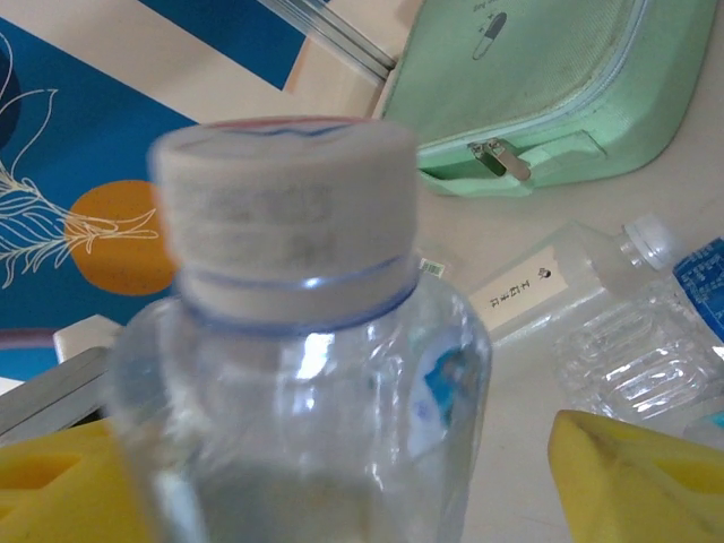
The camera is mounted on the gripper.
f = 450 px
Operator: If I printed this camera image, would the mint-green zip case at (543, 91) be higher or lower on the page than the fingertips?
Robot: higher
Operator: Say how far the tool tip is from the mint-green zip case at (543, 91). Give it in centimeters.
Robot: 26.0 centimeters
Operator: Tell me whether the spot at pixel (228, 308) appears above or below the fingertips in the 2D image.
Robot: above
